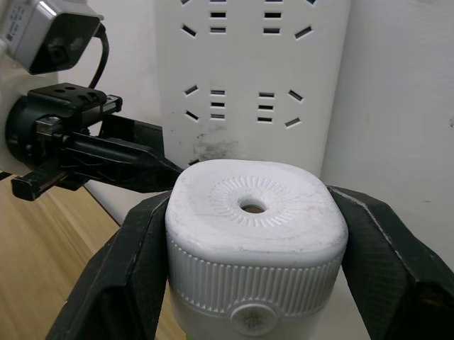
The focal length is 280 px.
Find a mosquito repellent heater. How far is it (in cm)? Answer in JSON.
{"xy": [255, 233], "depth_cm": 7.3}
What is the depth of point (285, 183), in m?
0.100
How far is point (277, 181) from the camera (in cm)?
10.1
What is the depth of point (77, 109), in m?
0.156
